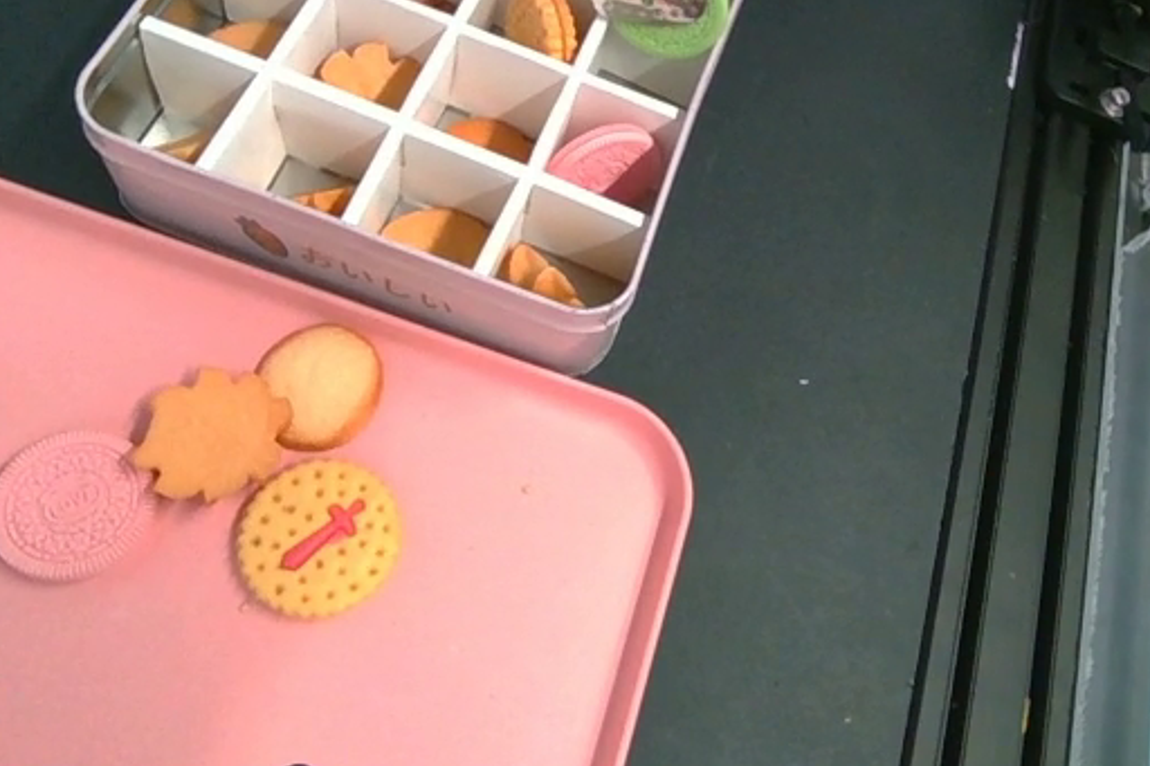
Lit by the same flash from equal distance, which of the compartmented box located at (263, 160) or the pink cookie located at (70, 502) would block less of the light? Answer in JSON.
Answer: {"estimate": "the pink cookie"}
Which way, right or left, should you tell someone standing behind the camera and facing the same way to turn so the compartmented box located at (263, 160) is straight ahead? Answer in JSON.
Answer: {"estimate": "left"}
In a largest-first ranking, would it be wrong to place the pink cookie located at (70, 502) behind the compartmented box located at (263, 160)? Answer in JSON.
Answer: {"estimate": "no"}
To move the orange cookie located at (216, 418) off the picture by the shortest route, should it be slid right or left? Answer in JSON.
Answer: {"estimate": "left"}
